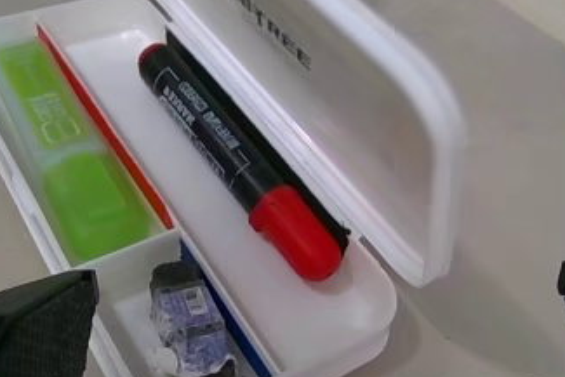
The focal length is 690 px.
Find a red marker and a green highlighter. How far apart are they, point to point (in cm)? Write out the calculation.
Red marker: pixel (280, 216), depth ~ 23.0 cm
Green highlighter: pixel (96, 211), depth ~ 22.2 cm
Difference in the image plane ~ 6.0 cm
Depth difference = 23.0 - 22.2 = 0.8 cm
Distance = sqrt(difference in the image plane**2 + depth difference**2) = sqrt(6.0**2 + 0.8**2) = 6.1 cm
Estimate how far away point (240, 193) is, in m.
0.24
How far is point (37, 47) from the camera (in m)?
0.27
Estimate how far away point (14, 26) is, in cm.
28.2
